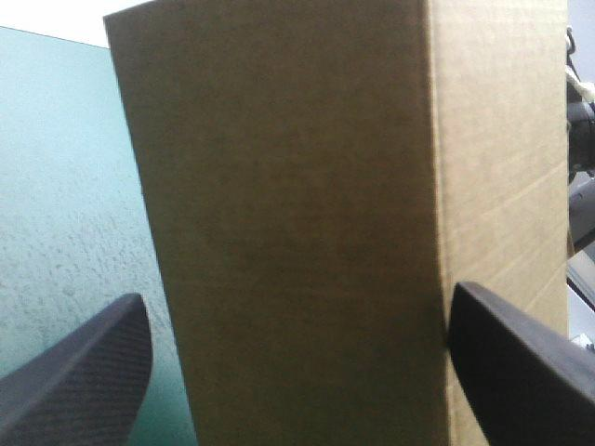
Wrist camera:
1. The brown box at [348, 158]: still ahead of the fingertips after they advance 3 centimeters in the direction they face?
no
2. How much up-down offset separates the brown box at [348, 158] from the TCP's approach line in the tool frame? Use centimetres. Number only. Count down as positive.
-4.0
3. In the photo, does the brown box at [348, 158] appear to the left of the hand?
no
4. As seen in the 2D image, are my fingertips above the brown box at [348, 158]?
no
